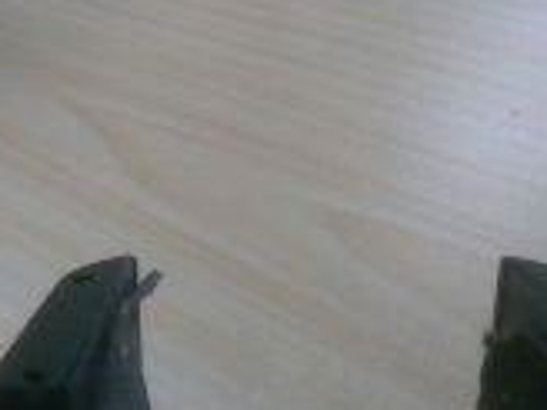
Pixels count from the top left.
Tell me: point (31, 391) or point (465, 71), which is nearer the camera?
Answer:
point (31, 391)
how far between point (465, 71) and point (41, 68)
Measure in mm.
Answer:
132
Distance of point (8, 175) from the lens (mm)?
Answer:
194
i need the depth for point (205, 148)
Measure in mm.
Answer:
202
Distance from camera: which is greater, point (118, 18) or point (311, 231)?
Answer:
point (118, 18)
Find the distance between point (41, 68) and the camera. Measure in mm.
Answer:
230
